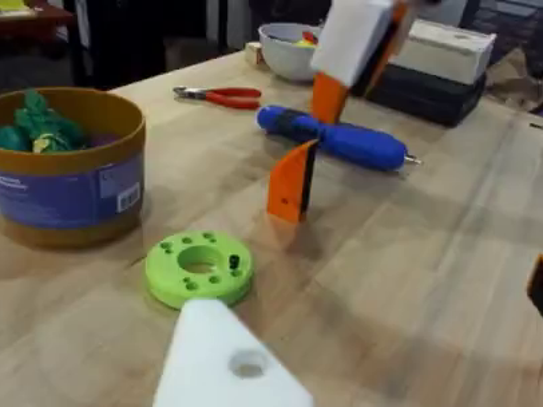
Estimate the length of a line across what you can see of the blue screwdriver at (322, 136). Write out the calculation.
True span ≈ 22.6 cm
Edges: (257, 120), (419, 161)
Apparent span = √((419 − 257)² + (161 − 120)²) = 167 px
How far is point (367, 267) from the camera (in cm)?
46.2
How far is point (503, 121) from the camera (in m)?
0.841
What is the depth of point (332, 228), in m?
0.507
